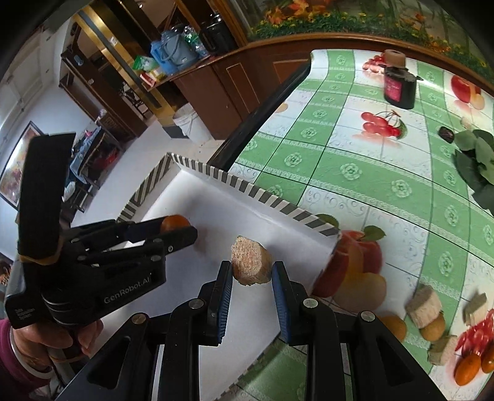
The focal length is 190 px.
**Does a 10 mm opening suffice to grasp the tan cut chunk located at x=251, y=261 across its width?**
nope

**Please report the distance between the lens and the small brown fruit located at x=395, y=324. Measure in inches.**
3.9 in

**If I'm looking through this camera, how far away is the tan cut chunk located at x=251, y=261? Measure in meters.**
0.121 m

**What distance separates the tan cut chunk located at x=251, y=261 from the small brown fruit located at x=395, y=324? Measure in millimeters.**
130 mm

